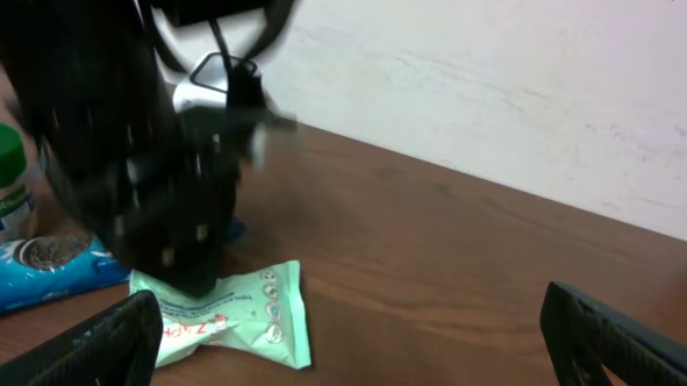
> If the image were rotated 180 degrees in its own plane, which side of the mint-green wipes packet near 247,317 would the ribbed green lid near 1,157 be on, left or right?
Right.
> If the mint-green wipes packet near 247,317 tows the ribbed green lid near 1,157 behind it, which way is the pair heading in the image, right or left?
Right.
